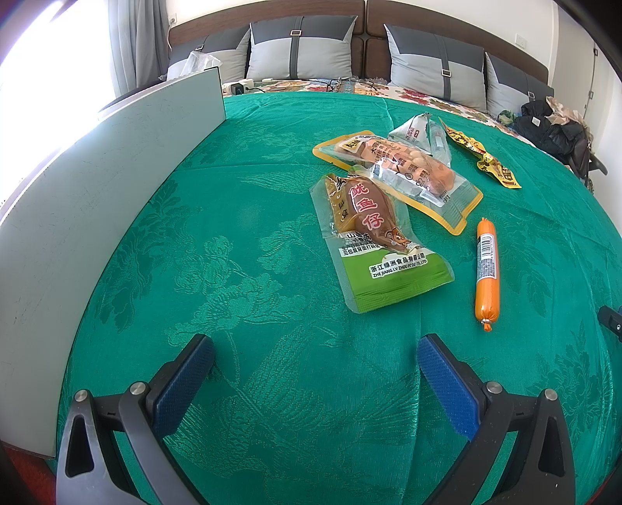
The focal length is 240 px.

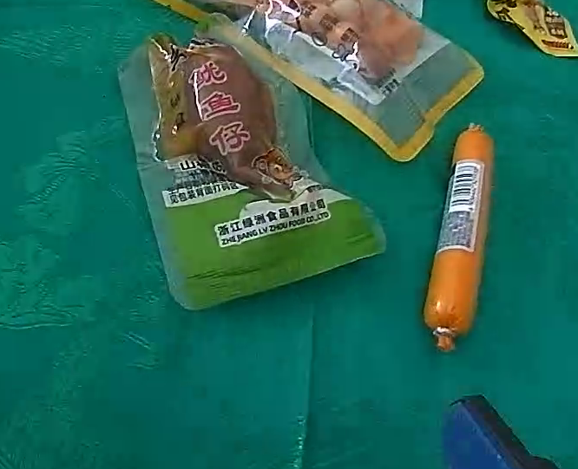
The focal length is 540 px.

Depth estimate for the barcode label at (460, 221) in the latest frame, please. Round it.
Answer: About 18cm.
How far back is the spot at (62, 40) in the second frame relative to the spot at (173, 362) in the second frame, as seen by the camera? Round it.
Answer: Something like 6cm.
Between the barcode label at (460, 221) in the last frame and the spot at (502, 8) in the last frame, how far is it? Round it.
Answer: I get 20cm.
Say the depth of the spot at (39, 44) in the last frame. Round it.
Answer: About 20cm from the camera.
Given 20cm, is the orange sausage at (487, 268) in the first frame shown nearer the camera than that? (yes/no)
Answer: Yes.
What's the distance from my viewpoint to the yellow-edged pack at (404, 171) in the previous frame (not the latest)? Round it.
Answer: 18cm.
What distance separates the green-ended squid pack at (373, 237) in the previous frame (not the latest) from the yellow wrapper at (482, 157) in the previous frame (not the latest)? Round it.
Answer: Around 25cm.
